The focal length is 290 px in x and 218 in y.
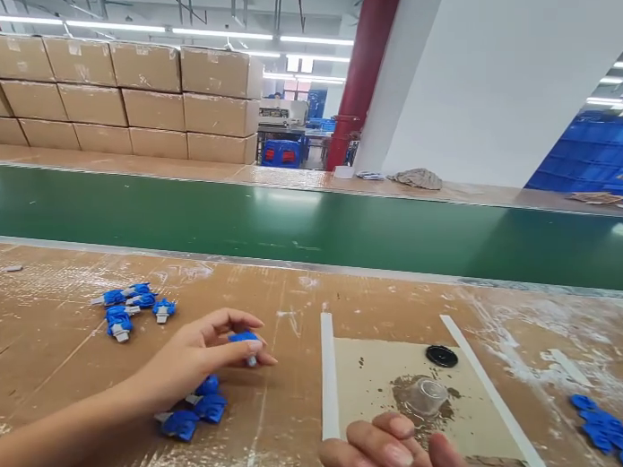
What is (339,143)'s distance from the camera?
1998 mm

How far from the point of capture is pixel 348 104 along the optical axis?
1843mm

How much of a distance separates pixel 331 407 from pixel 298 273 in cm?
27.1

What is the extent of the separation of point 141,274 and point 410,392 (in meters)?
0.43

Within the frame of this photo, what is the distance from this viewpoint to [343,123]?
6.291 feet

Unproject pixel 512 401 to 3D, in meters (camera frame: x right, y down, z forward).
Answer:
(0.216, 0.240, 0.314)

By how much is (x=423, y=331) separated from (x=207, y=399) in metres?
0.29

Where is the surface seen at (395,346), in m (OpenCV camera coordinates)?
(0.105, 0.188, 0.358)

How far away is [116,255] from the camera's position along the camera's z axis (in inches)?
19.02

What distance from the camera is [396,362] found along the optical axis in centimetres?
33.6

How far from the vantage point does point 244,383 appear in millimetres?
282

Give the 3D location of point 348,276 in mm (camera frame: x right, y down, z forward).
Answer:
(64, 102, 509)

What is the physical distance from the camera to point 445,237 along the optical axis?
1.59 meters

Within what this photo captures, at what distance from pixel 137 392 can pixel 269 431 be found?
0.444 ft

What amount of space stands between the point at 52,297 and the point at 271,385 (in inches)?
13.76

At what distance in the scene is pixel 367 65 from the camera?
177.7 centimetres

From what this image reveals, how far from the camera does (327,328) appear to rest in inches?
14.81
